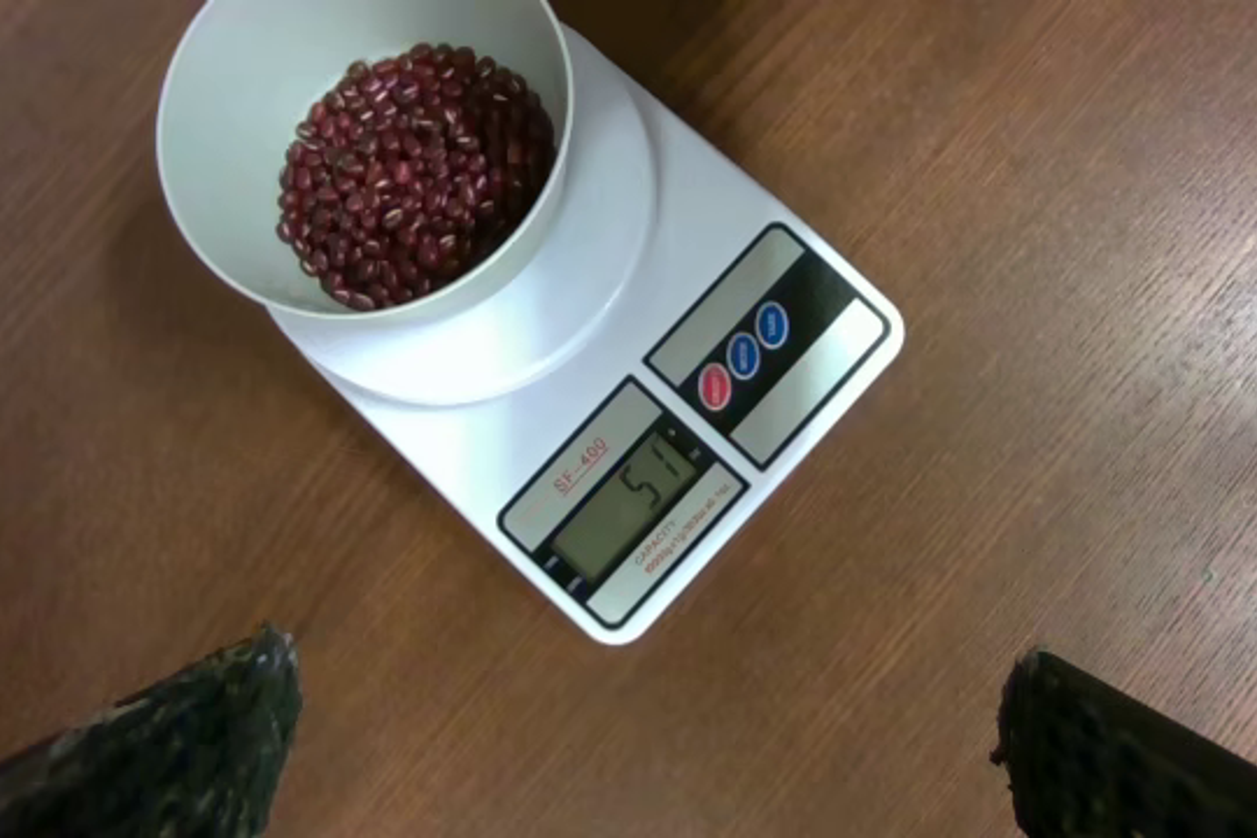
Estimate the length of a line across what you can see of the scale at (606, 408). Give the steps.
Real size ~ 15.1 cm
Opposite edges: (441, 491), (741, 170)
Size in the image = sqrt((741 - 441)**2 + (491 - 170)**2) = 439 px
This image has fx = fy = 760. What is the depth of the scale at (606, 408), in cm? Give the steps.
Depth = focal length * real size / size in the image = 760 * 15.1 / 439 = 26.1 cm
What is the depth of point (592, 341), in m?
0.255
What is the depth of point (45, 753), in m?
0.064
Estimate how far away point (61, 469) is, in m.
0.292
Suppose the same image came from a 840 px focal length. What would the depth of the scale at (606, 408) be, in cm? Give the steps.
Depth = focal length * real size / size in the image = 840 * 15.1 / 439 = 28.9 cm
